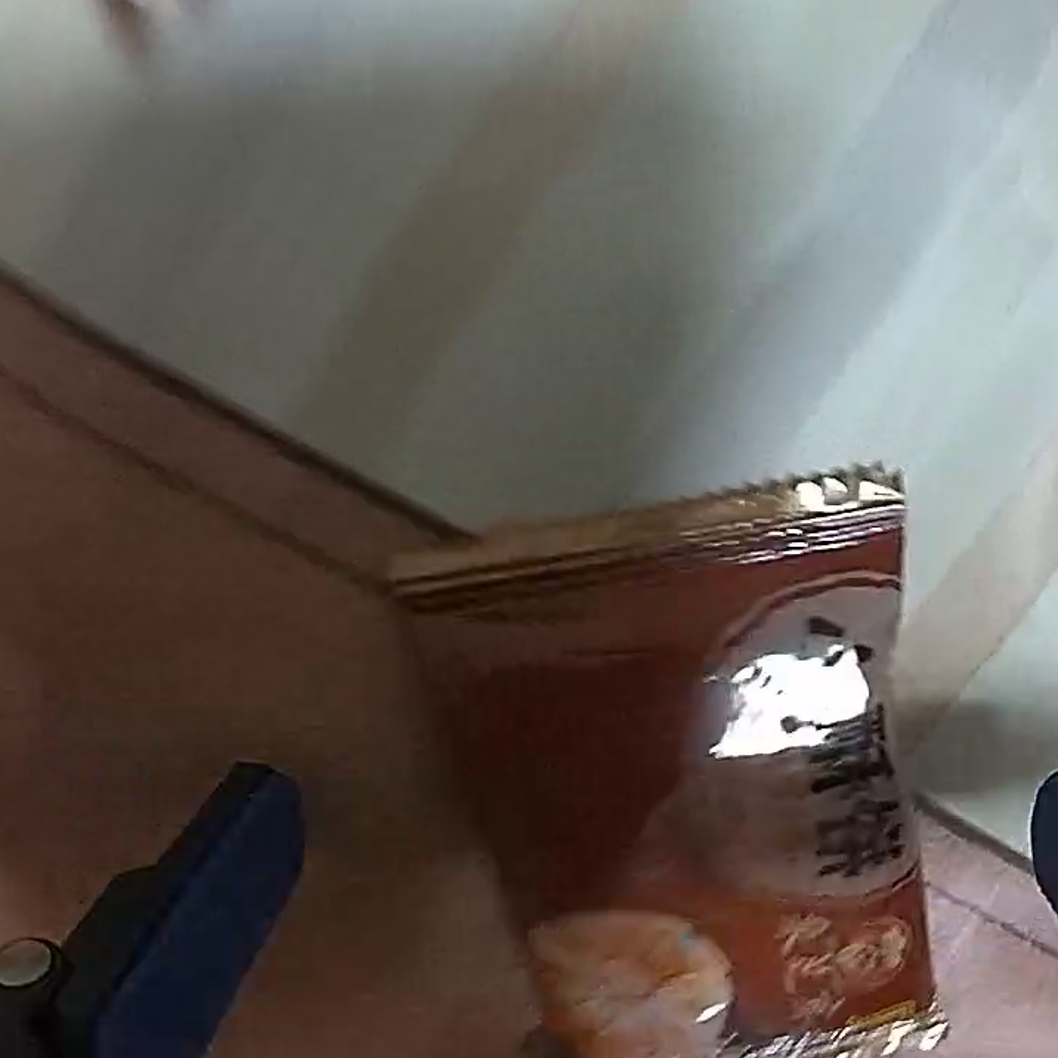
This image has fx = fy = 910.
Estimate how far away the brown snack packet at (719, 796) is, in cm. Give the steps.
Real size ≈ 5.1 cm
Edge pixels: (486, 837), (892, 766)
Size in pixels = √((892 - 486)² + (837 - 766)²) = 412 px
Distance = focal length · real size / size in pixels = 910 · 5.1 / 412 = 11.3 cm
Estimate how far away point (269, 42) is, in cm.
9.9
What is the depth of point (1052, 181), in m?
0.11
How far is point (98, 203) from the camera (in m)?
0.10
